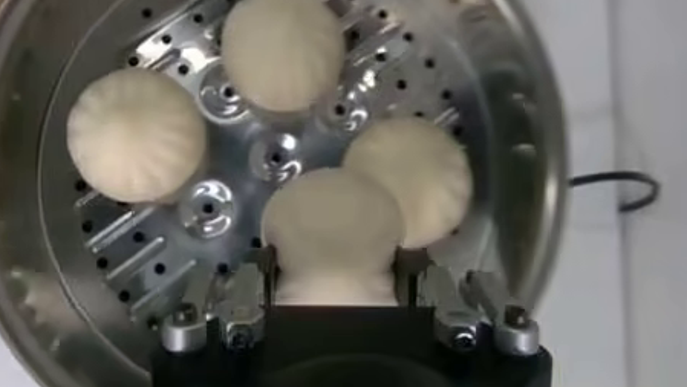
Operator: Looking at the round cream-white dough bun located at 136,124, how wide is it? No need to be exact. Reply in plain English.
Robot: I'd estimate 7 cm.
Operator: Please tell me the depth of the round cream-white dough bun located at 136,124 as seen from the camera. No need to be exact. Reply in plain English.
Robot: 27 cm.
